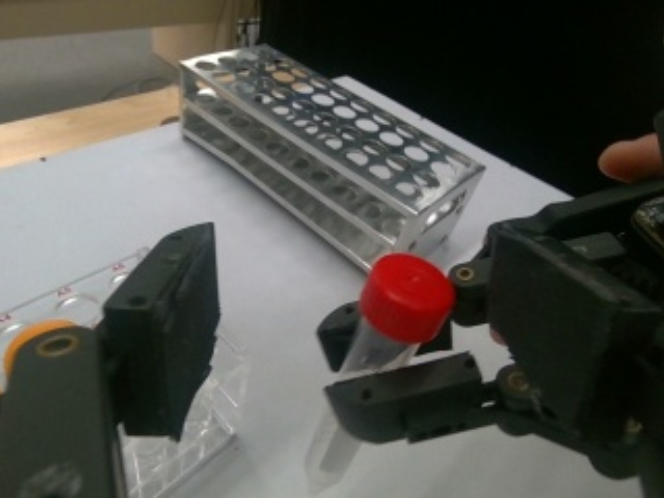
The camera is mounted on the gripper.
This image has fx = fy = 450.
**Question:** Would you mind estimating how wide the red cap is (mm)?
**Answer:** 20 millimeters

